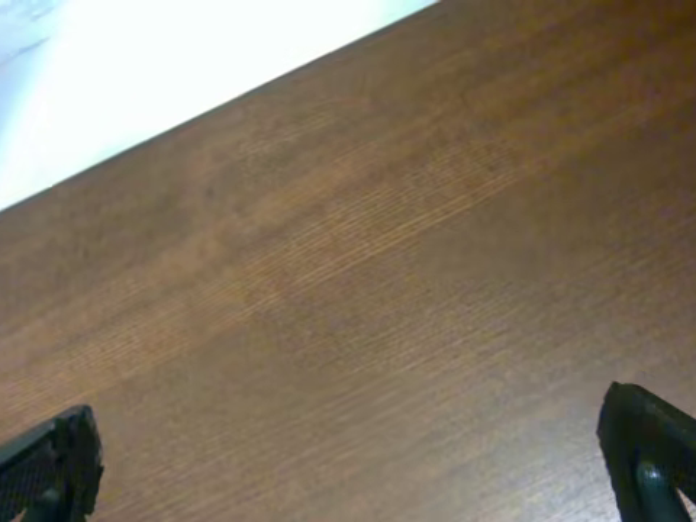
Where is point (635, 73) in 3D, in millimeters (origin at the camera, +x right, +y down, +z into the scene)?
(201, -132, 336)

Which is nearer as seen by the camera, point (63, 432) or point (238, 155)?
point (63, 432)

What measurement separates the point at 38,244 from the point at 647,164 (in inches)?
16.63

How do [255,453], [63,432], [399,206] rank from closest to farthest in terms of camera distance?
1. [63,432]
2. [255,453]
3. [399,206]

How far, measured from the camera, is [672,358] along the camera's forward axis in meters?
0.301

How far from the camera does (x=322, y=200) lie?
322mm

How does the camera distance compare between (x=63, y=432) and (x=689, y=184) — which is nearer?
(x=63, y=432)

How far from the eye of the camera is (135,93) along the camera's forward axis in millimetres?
311

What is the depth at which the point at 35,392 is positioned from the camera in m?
0.301

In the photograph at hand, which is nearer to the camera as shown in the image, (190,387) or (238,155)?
(190,387)

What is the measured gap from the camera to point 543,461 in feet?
0.953

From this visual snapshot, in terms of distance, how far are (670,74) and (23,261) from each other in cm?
47.0

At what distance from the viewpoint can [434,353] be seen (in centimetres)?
30.3

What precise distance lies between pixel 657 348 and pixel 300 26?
31.0cm

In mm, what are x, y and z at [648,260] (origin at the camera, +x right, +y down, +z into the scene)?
(195, 0, 312)

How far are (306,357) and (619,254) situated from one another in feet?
0.703

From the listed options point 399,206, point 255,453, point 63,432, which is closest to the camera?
point 63,432

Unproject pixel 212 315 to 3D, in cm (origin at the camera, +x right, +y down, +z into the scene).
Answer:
(-9.0, 3.6, 30.9)

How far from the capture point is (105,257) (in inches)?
12.46

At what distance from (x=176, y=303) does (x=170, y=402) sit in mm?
64

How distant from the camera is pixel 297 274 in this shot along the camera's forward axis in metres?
0.313

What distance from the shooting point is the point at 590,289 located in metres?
0.309

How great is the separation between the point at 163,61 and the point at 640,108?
324 millimetres
